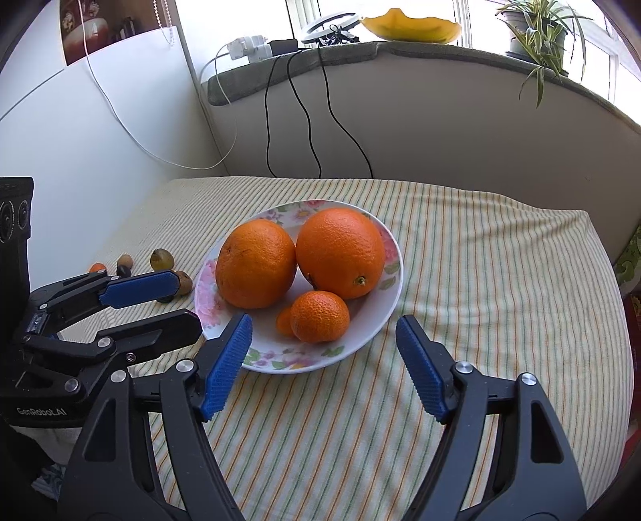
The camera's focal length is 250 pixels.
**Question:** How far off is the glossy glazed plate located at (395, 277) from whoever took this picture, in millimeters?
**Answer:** The glossy glazed plate located at (395, 277) sits about 179mm away.

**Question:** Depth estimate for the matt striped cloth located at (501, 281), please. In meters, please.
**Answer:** Roughly 0.185m from the viewpoint.

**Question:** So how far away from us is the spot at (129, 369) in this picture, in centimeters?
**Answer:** Somewhere near 17.6cm.

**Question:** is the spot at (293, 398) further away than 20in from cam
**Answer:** No

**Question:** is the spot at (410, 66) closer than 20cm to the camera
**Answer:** No

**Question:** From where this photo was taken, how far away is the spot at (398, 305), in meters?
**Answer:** Roughly 0.192m from the viewpoint.

